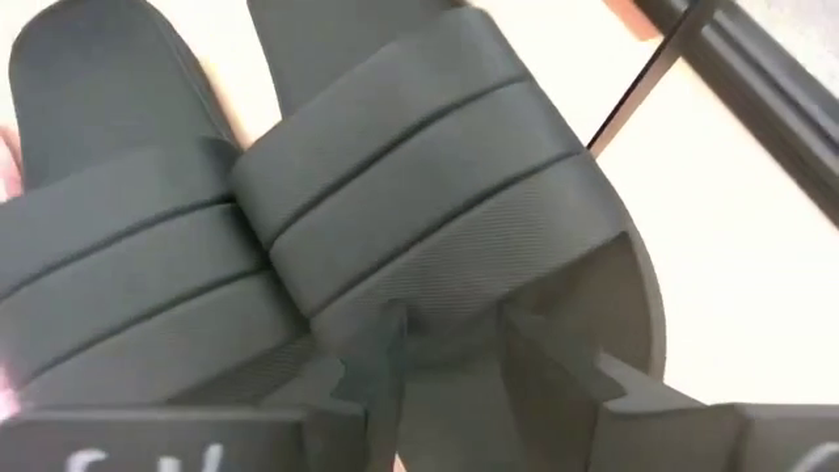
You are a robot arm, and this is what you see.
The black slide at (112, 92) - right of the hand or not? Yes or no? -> No.
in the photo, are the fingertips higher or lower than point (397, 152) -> Lower.
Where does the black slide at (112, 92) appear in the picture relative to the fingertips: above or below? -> Above.
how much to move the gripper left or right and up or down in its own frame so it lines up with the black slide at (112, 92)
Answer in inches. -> 6.1 in to the left, then 2.0 in up.
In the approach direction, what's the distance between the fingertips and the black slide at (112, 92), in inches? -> 4.5 in.
